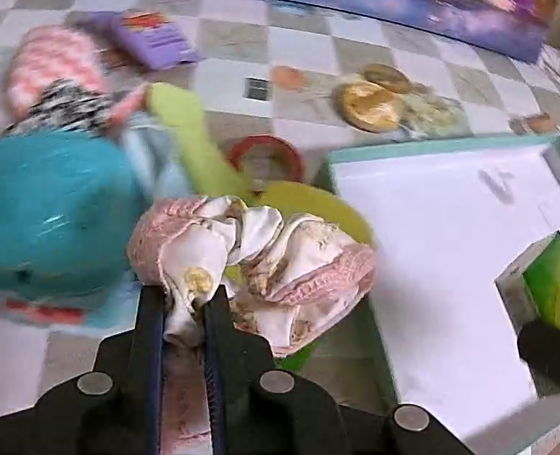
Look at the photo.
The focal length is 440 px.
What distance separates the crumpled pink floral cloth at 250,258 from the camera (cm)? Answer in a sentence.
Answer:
From where the picture was taken, the crumpled pink floral cloth at 250,258 is about 13.0 cm away.
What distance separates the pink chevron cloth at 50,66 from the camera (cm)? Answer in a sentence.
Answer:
From where the picture was taken, the pink chevron cloth at 50,66 is about 26.5 cm away.
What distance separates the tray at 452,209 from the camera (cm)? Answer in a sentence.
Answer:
From where the picture was taken, the tray at 452,209 is about 33.5 cm away.
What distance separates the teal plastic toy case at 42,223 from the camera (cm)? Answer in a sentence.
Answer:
From where the picture was taken, the teal plastic toy case at 42,223 is about 16.4 cm away.
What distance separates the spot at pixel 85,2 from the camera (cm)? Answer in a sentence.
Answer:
From where the picture was taken, the spot at pixel 85,2 is about 36.9 cm away.
